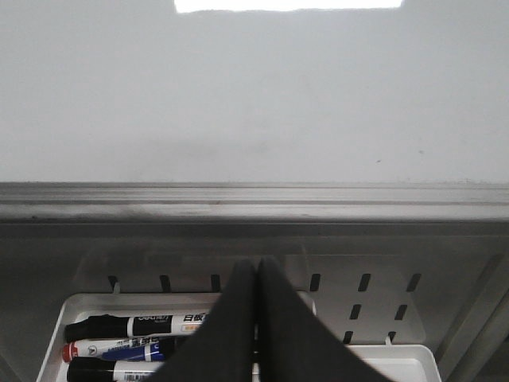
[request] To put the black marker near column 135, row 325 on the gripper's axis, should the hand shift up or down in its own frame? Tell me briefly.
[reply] It's down.
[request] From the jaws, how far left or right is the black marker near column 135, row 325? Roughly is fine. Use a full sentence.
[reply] The sideways correction needed to align the end effector with the black marker near column 135, row 325 is 9cm left.
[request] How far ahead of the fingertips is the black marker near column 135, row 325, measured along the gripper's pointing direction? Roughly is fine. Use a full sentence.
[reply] The black marker near column 135, row 325 lies ahead of the gripper tips, along the gripper axis, by 14cm.
